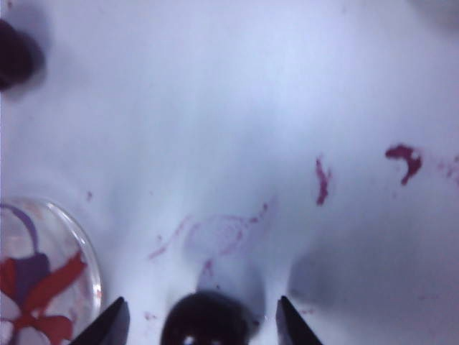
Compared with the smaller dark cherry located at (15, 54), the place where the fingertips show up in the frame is lower.
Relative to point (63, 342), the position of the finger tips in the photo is higher.
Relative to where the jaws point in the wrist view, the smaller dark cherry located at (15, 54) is 5.4cm up.
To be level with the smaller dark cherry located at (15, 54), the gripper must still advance 6.7cm.
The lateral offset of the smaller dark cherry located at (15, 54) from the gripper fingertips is 7.7cm to the left.
